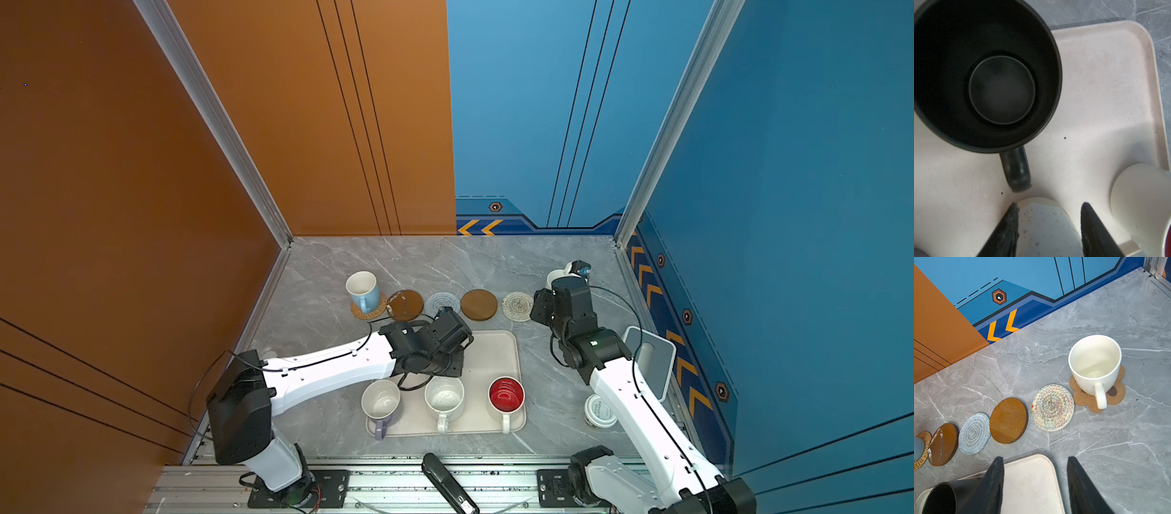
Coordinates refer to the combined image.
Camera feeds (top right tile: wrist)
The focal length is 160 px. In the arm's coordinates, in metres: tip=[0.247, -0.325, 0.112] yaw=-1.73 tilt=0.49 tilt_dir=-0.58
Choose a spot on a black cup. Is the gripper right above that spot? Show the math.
Black cup: pixel (980, 67)
Spot straight below the gripper: (1030, 166)
Offset right in the picture ≈ -0.052 m
Offset up in the picture ≈ 0.102 m
Picture right, in the arm's axes = (cos(yaw), sin(yaw)) = (cos(-1.73), sin(-1.73)) = (-0.159, -0.987)
Picture up, in the arm's axes = (-sin(yaw), cos(yaw)) = (0.987, -0.159)
Move = offset right · picture right + offset up · picture up = -0.052 · (-0.159, -0.987) + 0.102 · (0.987, -0.159) = (0.109, 0.035) m
New position = tip + move = (0.247, -0.325) + (0.109, 0.035) = (0.356, -0.290) m
Length of the move = √(0.109² + 0.035²) = 0.114 m
Lined up (within 0.02 m)? 0.114 ≥ 0.02, so no
